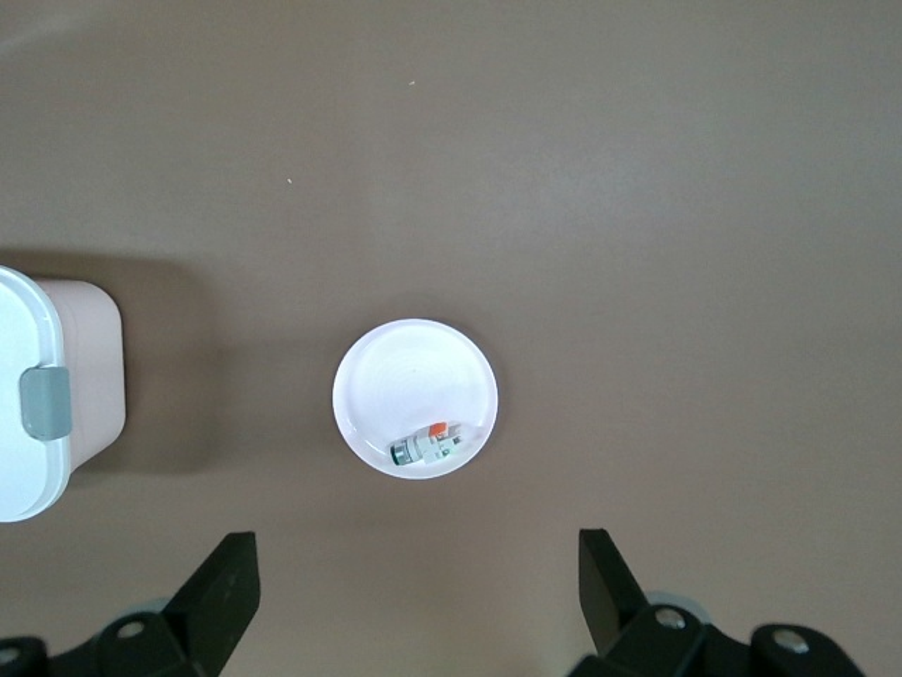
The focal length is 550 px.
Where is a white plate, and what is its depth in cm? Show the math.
Location: (409, 366)
Edge pixels: (333, 399), (498, 399)
Apparent size = 498 - 333 = 165 px
True size ≈ 18.3 cm
Distance from the camera = focal length × true size / apparent size = 550 × 18.3 / 165 = 61.0 cm
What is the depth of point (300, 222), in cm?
59.6
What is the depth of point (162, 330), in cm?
61.9
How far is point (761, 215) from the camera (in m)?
0.584
